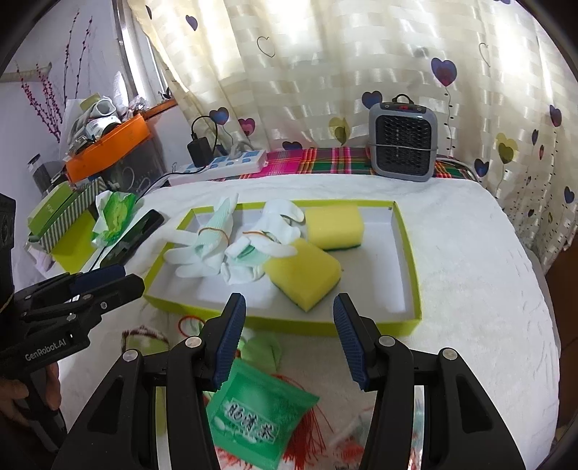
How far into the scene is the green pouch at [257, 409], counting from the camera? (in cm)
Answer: About 12.6cm.
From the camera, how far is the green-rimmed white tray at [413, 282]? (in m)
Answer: About 0.165m.
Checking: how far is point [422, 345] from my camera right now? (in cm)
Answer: About 14.9cm.
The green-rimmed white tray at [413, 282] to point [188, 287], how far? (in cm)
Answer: About 23.4cm.
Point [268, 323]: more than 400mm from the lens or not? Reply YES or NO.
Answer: NO.
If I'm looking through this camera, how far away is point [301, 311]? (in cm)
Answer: About 19.5cm.
